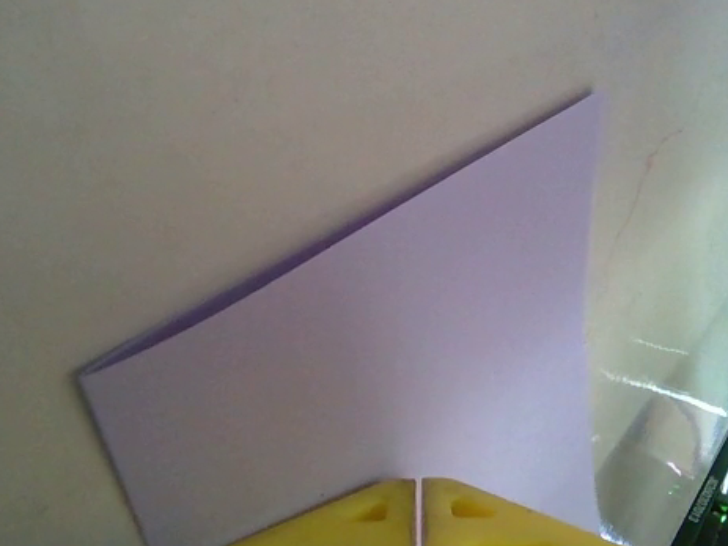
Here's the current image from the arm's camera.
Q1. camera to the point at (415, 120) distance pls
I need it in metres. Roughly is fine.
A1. About 0.08 m

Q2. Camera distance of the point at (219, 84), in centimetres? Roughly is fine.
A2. About 5 cm

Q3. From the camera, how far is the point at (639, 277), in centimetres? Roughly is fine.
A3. About 16 cm

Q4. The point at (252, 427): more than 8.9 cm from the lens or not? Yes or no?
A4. No

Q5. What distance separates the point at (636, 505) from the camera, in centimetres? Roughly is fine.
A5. About 25 cm

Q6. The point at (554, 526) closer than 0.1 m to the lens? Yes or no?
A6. Yes

